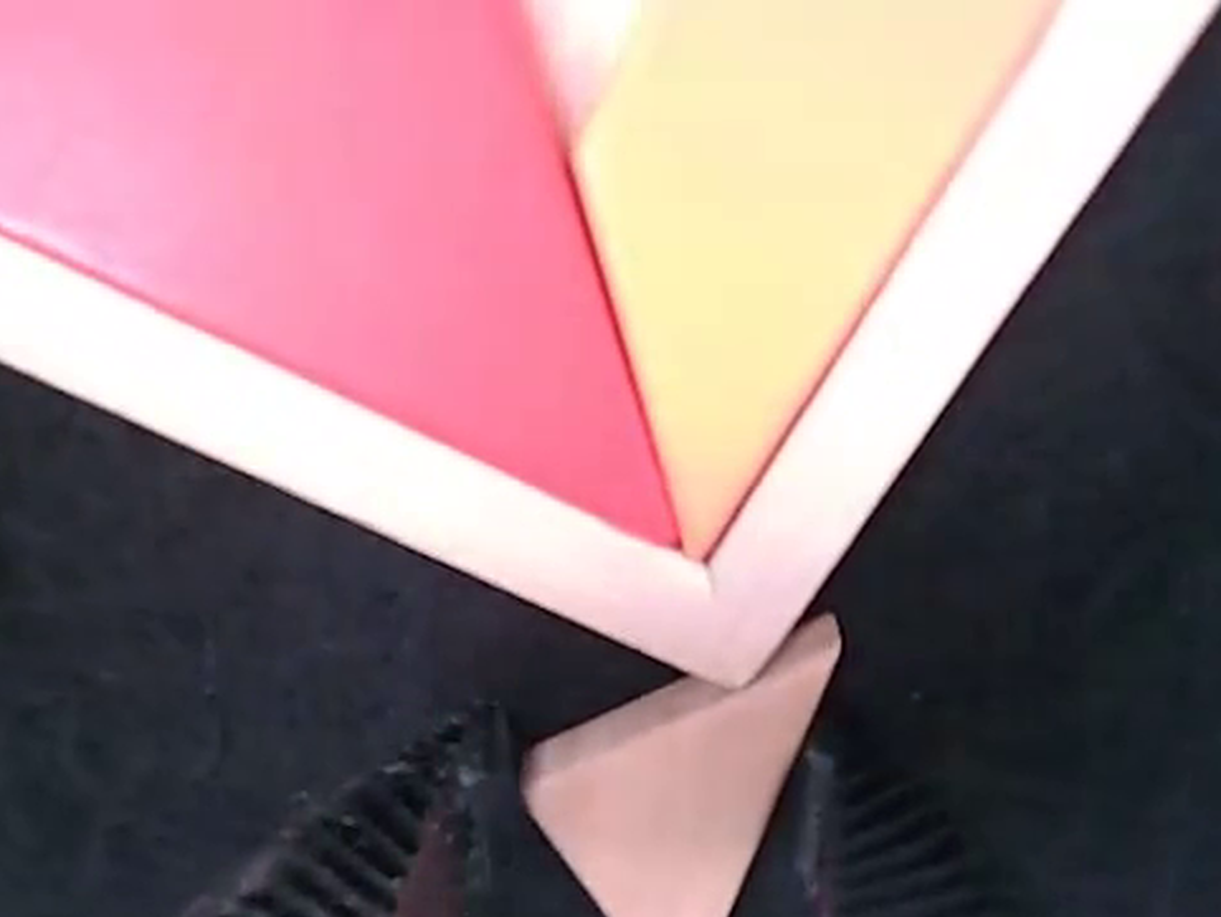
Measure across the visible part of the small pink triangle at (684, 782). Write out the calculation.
Physical size ≈ 2.2 cm
Edge pixels: (568, 732), (768, 819)
Size in the image = √((768 - 568)² + (819 - 732)²) = 218 px
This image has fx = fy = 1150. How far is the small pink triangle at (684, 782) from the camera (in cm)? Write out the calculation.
Depth = focal length × physical size / size in the image = 1150 × 2.2 / 218 = 11.6 cm
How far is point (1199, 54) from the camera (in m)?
0.08
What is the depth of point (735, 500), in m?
0.10
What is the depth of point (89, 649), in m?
0.12
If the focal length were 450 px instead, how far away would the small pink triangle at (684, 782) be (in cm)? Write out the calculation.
Depth = focal length × physical size / size in the image = 450 × 2.2 / 218 = 4.5 cm
